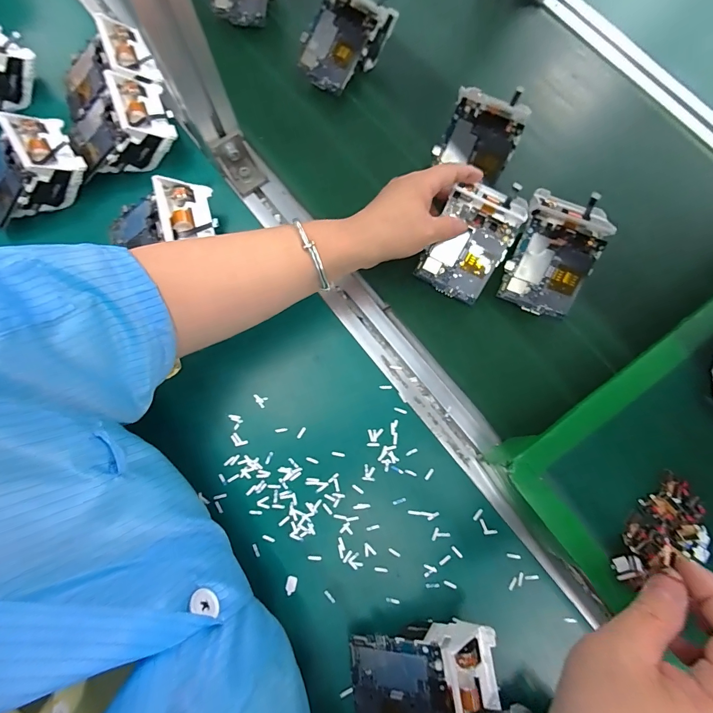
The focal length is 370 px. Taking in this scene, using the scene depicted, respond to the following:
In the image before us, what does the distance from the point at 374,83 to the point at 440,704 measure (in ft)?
1.98

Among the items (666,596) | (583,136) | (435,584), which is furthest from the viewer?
(583,136)

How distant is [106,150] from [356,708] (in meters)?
0.56

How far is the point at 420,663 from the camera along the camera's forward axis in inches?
11.12

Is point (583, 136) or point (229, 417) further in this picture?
point (583, 136)

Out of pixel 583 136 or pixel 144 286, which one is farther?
pixel 583 136

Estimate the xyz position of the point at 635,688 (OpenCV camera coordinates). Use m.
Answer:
(0.133, 0.159, 0.178)

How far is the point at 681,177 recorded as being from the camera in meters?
0.50

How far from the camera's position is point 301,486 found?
350 mm

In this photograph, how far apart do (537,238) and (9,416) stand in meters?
0.40

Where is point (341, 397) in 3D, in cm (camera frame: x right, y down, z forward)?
(-1.5, 4.0, 36.8)

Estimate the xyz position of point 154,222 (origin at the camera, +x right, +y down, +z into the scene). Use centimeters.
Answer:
(-19.1, -12.7, 35.3)

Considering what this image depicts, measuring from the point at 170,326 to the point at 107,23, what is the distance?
0.38 meters

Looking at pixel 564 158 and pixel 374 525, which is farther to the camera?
pixel 564 158

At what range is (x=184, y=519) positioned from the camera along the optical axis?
0.25m

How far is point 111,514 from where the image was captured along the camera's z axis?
210 mm

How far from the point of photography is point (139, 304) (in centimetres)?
25.8

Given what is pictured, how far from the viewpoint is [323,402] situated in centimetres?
36.8

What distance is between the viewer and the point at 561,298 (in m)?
0.36

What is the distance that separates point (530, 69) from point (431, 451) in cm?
54.5

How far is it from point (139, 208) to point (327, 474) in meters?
0.32

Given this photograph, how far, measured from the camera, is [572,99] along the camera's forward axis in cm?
52.3

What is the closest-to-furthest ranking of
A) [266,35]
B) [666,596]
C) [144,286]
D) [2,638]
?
[2,638], [666,596], [144,286], [266,35]
